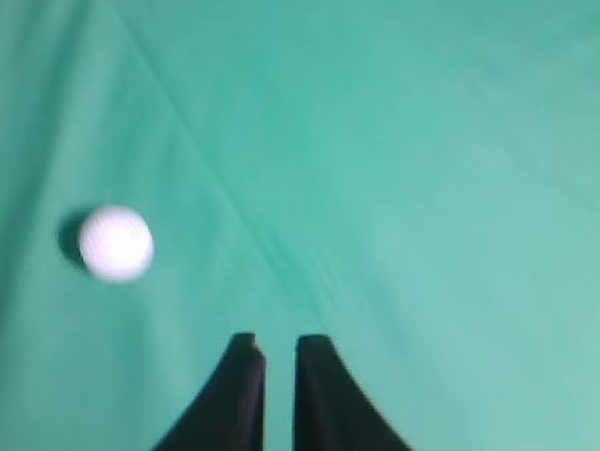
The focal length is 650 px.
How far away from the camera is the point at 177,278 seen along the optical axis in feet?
1.35

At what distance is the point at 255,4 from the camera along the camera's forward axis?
18.85 inches

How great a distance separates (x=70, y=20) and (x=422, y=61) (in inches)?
10.08

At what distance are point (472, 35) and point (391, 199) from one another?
132 millimetres

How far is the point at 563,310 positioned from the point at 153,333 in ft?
0.78

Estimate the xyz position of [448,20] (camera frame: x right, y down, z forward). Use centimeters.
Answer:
(10.3, -14.2, 44.7)

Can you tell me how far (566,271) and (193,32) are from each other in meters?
0.30

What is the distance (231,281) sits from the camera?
15.98 inches

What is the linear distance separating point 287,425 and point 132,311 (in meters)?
0.12

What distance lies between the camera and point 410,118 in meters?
0.42

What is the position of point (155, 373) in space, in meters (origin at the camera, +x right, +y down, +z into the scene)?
(-0.087, 0.088, 0.392)

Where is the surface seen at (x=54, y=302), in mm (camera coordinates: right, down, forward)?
(-155, 48, 412)

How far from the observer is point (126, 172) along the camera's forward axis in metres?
0.44

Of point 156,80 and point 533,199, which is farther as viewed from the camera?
point 156,80

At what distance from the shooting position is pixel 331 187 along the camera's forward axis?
0.42 meters

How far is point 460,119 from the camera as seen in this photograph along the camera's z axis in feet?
1.37

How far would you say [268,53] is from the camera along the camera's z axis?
1.515ft

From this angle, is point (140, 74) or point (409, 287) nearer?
point (409, 287)

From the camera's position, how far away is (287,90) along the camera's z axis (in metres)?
0.45

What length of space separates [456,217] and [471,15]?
150 millimetres

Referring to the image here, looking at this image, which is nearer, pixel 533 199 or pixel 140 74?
pixel 533 199
